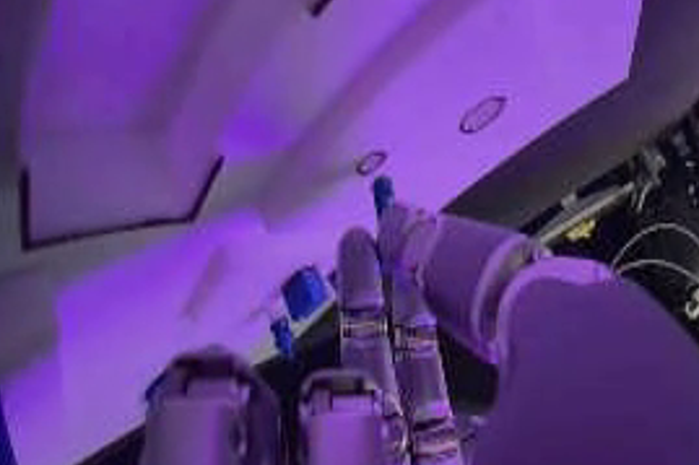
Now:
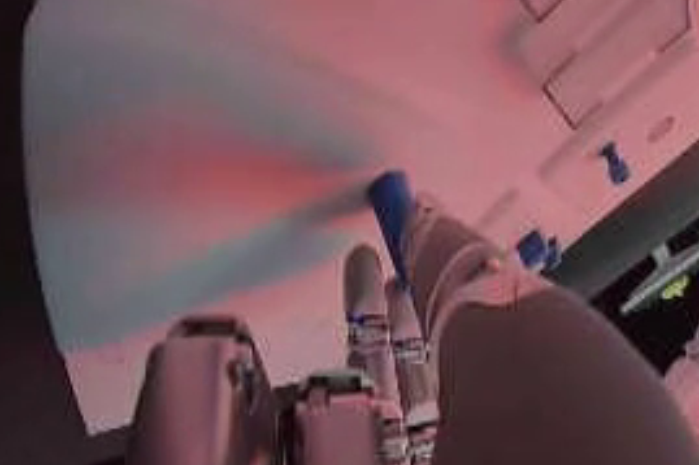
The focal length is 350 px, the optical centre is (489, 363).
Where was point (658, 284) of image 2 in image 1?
[565, 225]
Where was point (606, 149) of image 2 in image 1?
[373, 162]
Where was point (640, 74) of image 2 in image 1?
[393, 38]
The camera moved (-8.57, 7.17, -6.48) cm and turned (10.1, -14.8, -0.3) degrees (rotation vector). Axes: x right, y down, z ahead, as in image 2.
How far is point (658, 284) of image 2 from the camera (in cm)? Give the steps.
In image 1: (565, 225)
Lens distortion: too large to triangulate
Depth ≈ 160.5 cm
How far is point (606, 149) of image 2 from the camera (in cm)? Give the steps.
In image 1: (373, 162)
Lens distortion: too large to triangulate
Depth ≈ 20.2 cm
